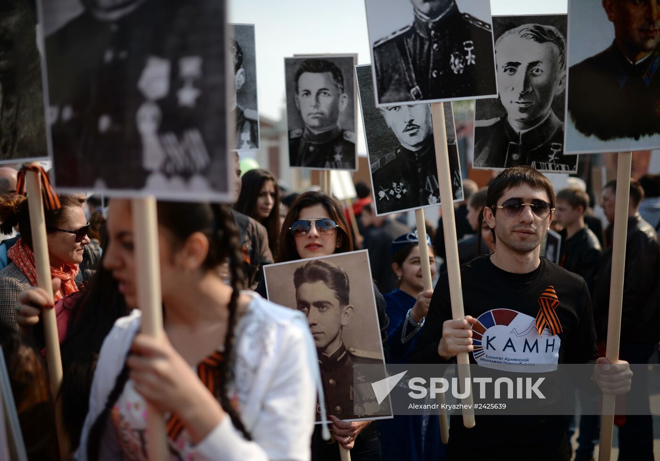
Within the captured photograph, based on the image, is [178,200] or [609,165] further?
[609,165]

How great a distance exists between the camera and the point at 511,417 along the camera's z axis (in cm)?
283

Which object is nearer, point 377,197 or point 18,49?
point 18,49

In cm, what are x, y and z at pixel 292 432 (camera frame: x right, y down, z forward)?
(-10, 51, 157)

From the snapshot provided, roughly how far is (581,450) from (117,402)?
5231 millimetres

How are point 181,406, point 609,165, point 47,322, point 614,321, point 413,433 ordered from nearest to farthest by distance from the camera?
1. point 181,406
2. point 47,322
3. point 614,321
4. point 413,433
5. point 609,165

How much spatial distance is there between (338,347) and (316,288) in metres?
0.30

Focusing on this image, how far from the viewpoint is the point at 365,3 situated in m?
2.79

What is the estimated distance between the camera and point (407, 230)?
732 cm

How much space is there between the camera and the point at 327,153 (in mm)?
4621

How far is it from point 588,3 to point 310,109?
2.16m

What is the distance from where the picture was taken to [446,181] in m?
2.71

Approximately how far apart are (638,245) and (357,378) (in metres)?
3.45

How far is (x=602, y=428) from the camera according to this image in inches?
120

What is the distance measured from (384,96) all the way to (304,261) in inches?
33.7

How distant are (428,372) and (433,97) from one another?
136 centimetres

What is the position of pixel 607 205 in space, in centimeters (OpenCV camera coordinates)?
(280, -25, 624)

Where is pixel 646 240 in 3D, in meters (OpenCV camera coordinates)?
(2.69, 0.08, 5.25)

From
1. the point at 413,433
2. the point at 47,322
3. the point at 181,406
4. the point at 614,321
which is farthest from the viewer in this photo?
the point at 413,433

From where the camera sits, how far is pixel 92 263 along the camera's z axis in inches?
157

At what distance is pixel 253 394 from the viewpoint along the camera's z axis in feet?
5.20

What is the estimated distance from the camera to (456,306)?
269 cm
